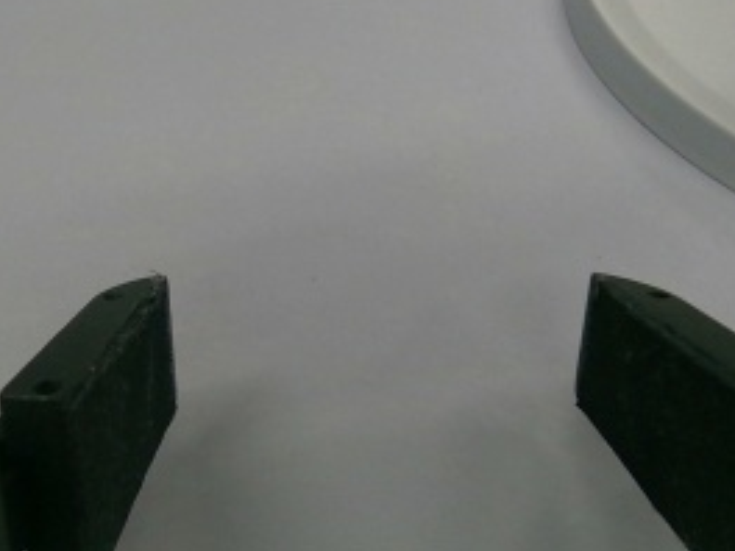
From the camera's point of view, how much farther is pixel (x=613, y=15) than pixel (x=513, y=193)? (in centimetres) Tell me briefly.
From the viewpoint, pixel (x=613, y=15) is farther than pixel (x=513, y=193) by approximately 3 cm.
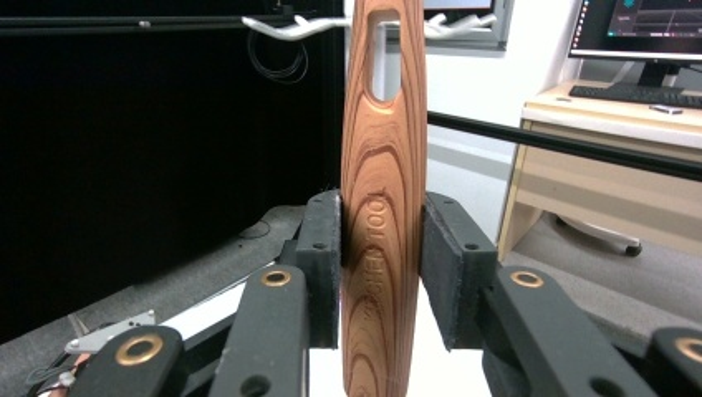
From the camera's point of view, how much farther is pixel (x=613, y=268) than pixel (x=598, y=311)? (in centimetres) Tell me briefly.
From the viewpoint, pixel (x=613, y=268) is farther than pixel (x=598, y=311) by approximately 22 cm.
